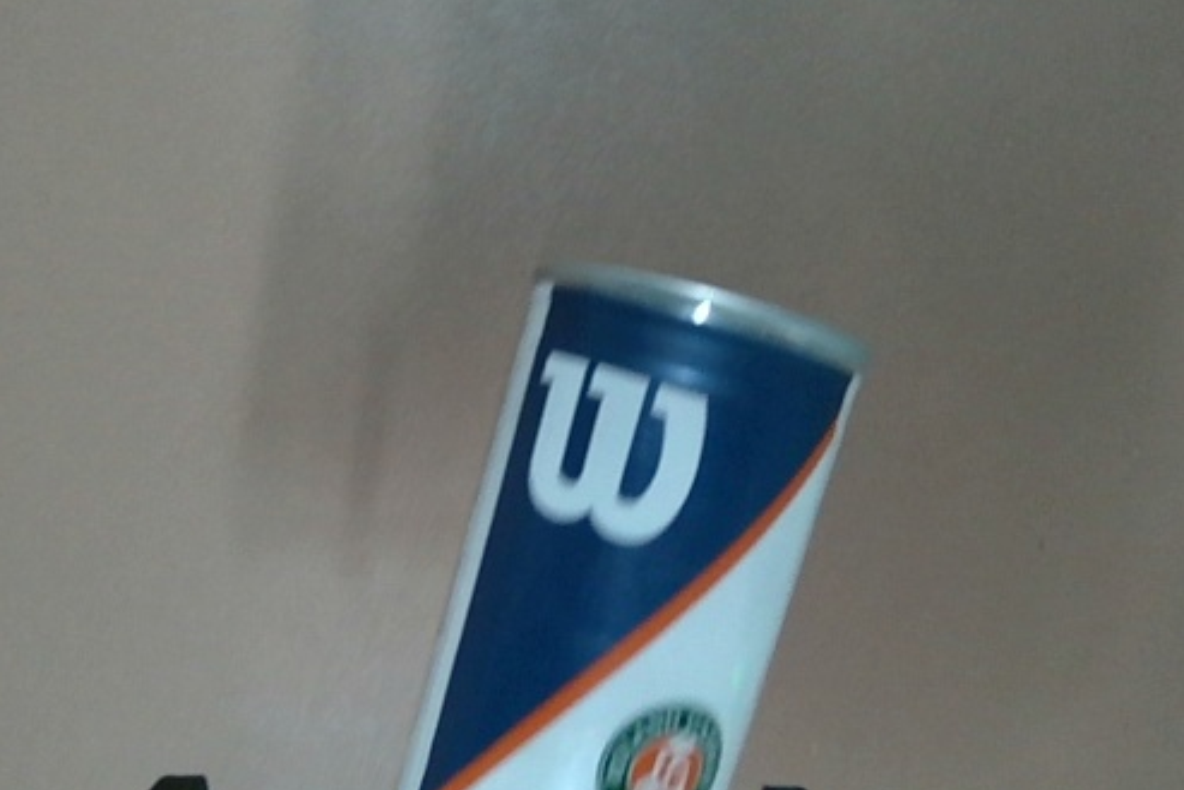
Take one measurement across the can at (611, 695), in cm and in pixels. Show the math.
Actual size ≈ 6.9 cm
Edge pixels: (434, 646), (744, 732)
Apparent size = √((744 - 434)² + (732 - 646)²) = 322 px
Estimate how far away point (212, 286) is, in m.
0.238
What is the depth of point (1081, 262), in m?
0.251
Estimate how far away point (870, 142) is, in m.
0.244
